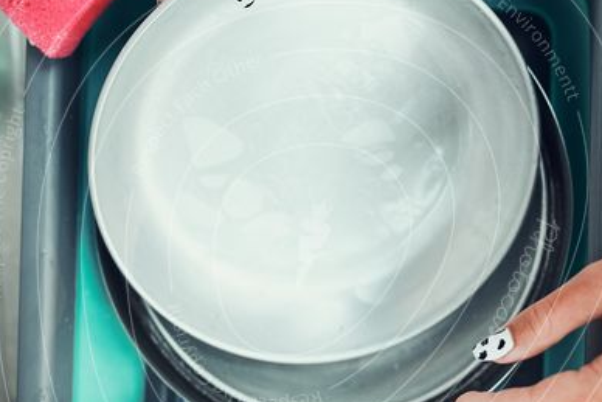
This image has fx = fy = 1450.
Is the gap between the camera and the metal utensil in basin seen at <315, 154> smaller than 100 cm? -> yes
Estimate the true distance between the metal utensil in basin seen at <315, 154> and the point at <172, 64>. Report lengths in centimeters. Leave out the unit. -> 7.9
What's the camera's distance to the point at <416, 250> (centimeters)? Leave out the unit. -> 69.5
